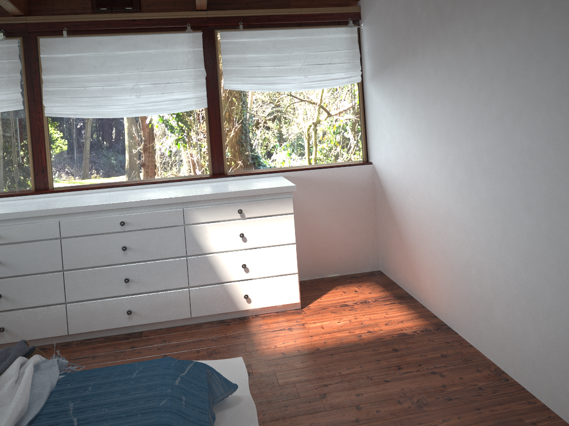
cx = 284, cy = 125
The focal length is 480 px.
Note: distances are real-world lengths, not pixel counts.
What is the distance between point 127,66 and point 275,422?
8.80 feet

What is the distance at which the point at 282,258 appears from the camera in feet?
11.0

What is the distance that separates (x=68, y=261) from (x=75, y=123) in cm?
115

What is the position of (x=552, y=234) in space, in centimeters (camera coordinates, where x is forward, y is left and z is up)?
(205, -113, -46)

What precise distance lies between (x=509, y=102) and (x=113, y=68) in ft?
9.29

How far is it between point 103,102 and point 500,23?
9.26ft

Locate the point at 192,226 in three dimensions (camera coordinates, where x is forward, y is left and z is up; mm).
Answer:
(3252, 617, -678)

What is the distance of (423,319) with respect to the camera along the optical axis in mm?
3115

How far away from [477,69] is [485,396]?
1.58 m

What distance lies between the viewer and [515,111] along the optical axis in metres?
2.22

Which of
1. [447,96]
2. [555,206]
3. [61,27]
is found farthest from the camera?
[61,27]

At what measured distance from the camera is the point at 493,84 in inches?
93.6

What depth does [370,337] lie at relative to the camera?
115 inches

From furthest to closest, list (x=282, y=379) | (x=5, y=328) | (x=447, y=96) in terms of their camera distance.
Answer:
(x=5, y=328), (x=447, y=96), (x=282, y=379)

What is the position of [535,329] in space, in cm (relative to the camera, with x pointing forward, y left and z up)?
(220, -114, -93)

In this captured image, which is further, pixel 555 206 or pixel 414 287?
pixel 414 287

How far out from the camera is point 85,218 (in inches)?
124

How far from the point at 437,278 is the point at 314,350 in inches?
36.1

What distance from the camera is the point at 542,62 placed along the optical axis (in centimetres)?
203

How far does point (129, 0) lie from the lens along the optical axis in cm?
390

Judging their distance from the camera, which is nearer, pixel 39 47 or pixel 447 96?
pixel 447 96

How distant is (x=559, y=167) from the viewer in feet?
6.49

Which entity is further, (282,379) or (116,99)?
(116,99)
